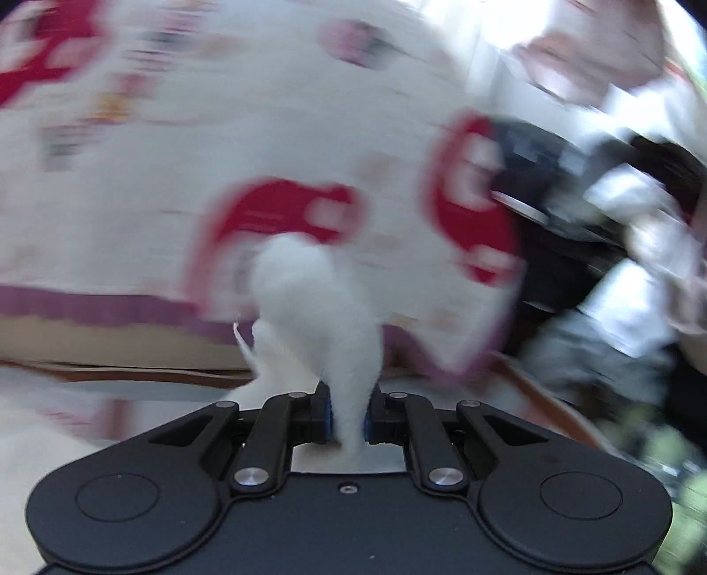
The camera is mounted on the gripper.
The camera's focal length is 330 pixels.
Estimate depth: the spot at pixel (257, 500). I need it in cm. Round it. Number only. 5
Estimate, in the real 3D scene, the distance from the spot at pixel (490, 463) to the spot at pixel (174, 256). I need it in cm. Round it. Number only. 31
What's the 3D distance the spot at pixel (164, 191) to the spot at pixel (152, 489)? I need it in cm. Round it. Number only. 29
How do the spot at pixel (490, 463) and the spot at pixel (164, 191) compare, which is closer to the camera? spot at pixel (490, 463)
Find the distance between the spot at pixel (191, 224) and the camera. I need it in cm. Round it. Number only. 28
